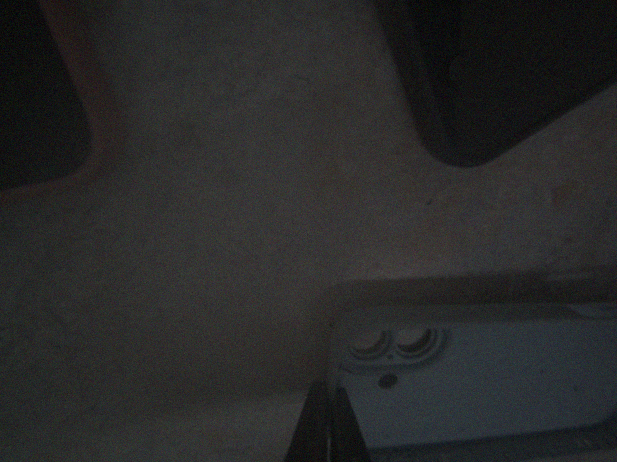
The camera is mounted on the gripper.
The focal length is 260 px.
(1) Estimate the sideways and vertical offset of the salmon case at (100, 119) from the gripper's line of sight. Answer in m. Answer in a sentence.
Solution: To line the gripper up with the salmon case at (100, 119), it should move 0.047 m left and 0.086 m up.
